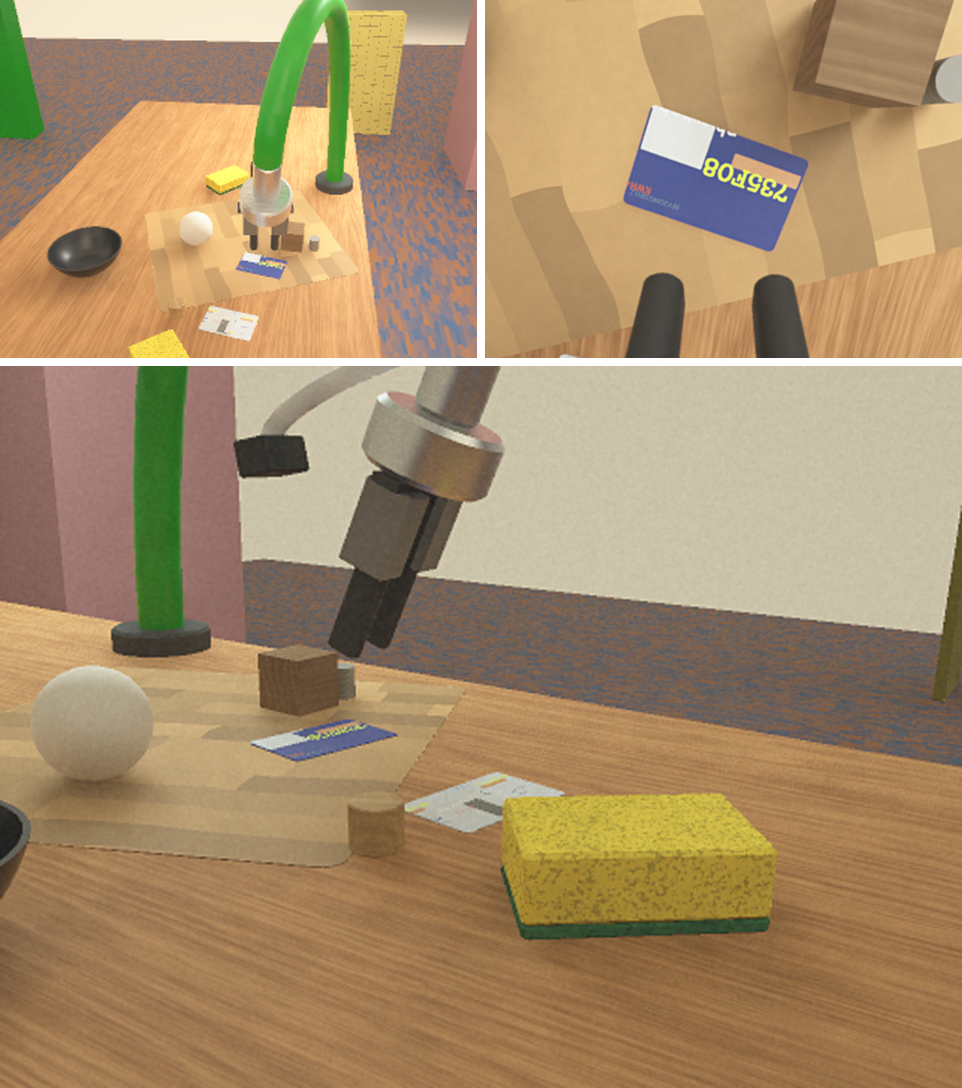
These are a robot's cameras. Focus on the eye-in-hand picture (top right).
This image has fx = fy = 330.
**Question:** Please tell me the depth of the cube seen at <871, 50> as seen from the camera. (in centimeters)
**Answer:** 12.1 cm

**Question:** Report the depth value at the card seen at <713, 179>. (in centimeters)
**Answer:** 17.2 cm

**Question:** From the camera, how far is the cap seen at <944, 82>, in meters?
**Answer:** 0.139 m

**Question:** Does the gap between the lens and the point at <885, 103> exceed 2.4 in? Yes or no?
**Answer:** yes

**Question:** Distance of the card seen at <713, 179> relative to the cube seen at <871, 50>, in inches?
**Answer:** 3.6 in

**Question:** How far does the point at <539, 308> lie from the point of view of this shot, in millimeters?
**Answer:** 187 mm

